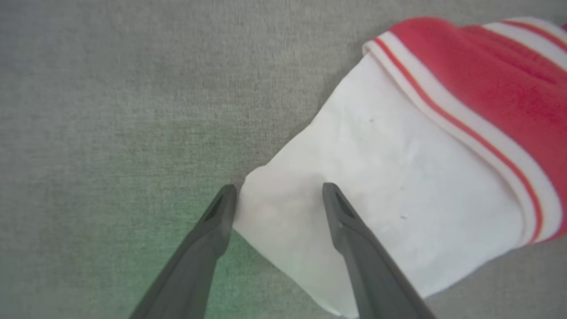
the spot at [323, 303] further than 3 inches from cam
Yes.
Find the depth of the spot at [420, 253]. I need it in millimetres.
The spot at [420, 253] sits about 117 millimetres away.
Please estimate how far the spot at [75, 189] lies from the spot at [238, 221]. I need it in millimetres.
roughly 86 millimetres
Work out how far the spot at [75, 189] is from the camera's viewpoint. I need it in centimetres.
Around 10.8 centimetres.
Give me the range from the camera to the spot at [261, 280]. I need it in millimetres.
Its depth is about 120 millimetres.
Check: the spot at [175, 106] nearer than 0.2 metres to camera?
Yes.
